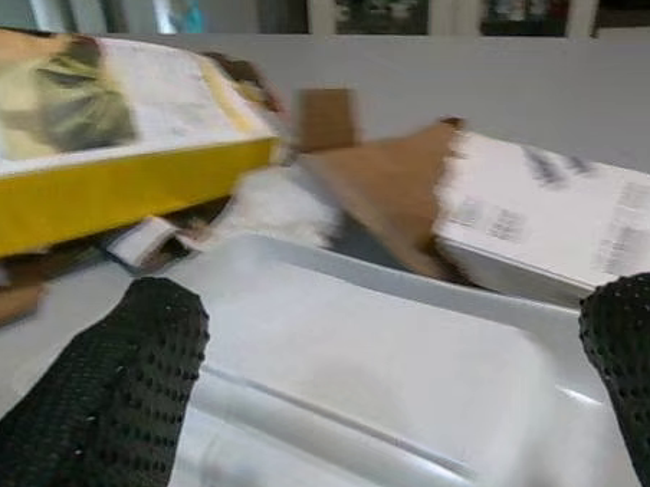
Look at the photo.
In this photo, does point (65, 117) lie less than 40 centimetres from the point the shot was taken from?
yes

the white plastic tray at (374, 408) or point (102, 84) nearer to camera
the white plastic tray at (374, 408)

